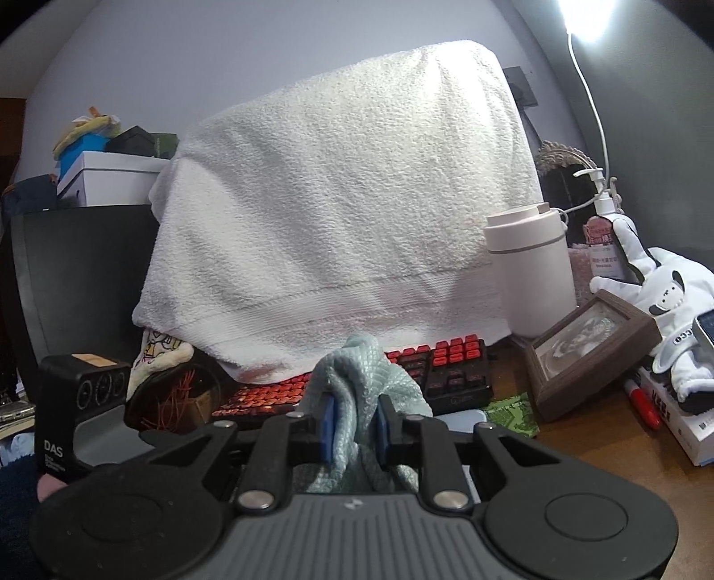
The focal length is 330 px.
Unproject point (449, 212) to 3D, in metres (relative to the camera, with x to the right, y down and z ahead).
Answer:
(0.117, -0.138, 0.380)

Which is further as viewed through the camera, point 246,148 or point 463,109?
point 246,148

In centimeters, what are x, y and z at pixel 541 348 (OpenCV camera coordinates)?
(18.4, 2.2, 29.1)

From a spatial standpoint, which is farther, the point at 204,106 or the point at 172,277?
the point at 204,106

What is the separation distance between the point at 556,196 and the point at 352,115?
307mm

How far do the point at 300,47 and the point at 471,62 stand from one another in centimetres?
38.7

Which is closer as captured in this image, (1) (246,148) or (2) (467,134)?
(2) (467,134)

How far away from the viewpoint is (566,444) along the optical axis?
0.613ft

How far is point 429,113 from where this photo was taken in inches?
14.18

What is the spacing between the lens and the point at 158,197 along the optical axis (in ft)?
1.63

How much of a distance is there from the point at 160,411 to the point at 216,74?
2.380 feet

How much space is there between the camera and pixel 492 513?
1.97 inches

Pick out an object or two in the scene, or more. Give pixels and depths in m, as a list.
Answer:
- pink label (602,241): 0.280 m
- thick white terry towel (339,200): 0.400 m
- plain grey wall (223,66): 0.553 m
- smooth white cylindrical lidded canister (531,272): 0.298 m
- brown wooden desk (602,446): 0.166 m

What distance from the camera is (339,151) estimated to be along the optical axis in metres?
0.38

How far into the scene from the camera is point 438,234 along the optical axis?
0.39 meters

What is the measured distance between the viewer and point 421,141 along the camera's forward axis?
37.1cm

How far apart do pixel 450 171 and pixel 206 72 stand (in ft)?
2.16

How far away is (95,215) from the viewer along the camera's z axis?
1.335ft
